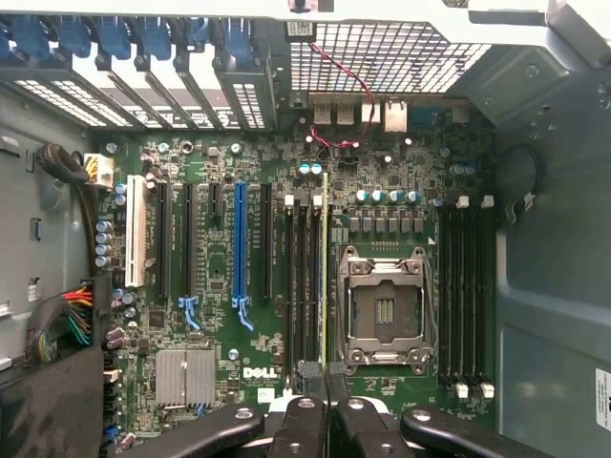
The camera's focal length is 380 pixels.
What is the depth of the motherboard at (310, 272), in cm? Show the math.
True size ≈ 30.8 cm
Endpoints: (112, 280), (493, 266)
Size in pixels = √((493 - 112)² + (280 - 266)²) = 381 px
Depth = focal length · true size / size in pixels = 380 · 30.8 / 381 = 30.7 cm
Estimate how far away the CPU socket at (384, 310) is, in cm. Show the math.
True size ≈ 8.4 cm
Endpoints: (384, 259), (384, 364)
Size in pixels = 364 - 259 = 105 px
Depth = focal length · true size / size in pixels = 380 · 8.4 / 105 = 30.4 cm
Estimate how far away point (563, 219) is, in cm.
23.5
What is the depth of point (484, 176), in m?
0.310
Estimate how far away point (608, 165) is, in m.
0.198
